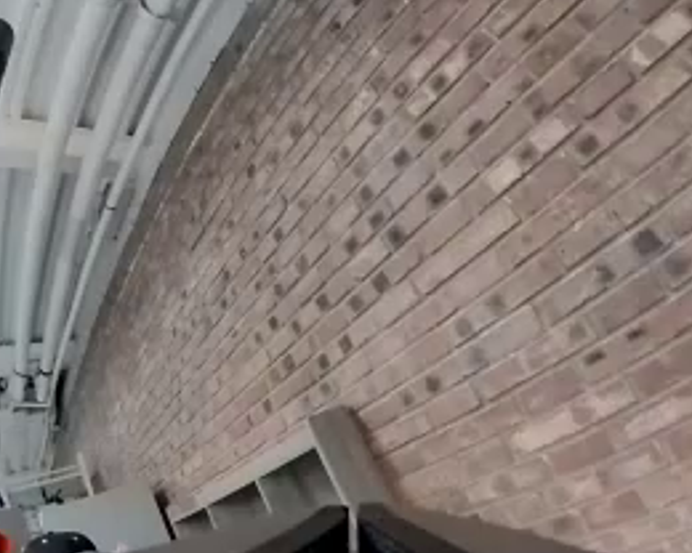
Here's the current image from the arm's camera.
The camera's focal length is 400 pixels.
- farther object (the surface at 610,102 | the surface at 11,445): The surface at 11,445.
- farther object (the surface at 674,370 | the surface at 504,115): The surface at 504,115.
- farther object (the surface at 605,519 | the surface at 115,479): The surface at 115,479.
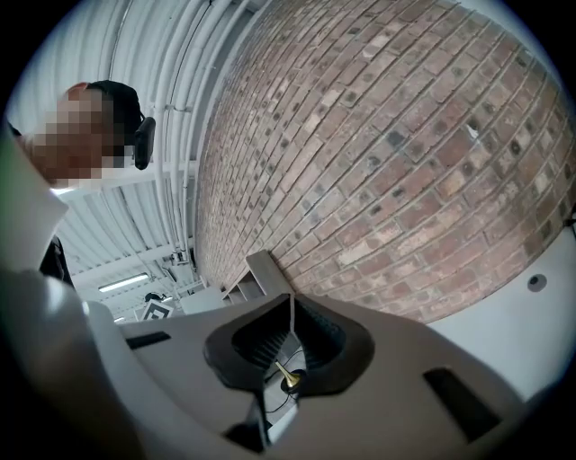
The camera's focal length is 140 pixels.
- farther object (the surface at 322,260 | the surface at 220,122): The surface at 220,122.
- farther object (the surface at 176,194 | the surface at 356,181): The surface at 176,194.
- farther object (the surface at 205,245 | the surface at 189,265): The surface at 189,265.
